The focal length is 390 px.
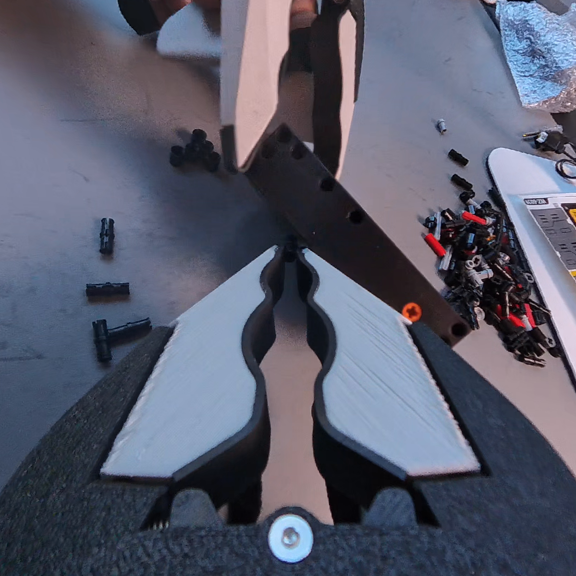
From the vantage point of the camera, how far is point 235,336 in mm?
92

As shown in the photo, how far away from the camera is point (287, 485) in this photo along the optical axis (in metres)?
0.152

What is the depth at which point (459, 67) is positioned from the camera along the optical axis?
0.365 m

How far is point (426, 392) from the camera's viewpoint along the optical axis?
77mm

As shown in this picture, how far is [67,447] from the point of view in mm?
68

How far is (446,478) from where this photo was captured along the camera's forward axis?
63 millimetres

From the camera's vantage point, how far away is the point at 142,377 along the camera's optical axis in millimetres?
81

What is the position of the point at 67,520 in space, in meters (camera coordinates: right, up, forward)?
(-0.032, -0.035, 0.058)

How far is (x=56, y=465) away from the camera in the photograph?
2.56 inches

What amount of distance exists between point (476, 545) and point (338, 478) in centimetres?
2.7

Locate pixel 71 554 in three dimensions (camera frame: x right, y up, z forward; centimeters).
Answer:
(-3.0, -3.7, 5.4)

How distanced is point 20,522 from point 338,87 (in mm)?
200

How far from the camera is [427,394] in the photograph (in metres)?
0.077

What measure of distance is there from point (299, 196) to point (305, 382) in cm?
8.1

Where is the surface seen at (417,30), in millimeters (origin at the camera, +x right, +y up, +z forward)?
(124, 245, 370)
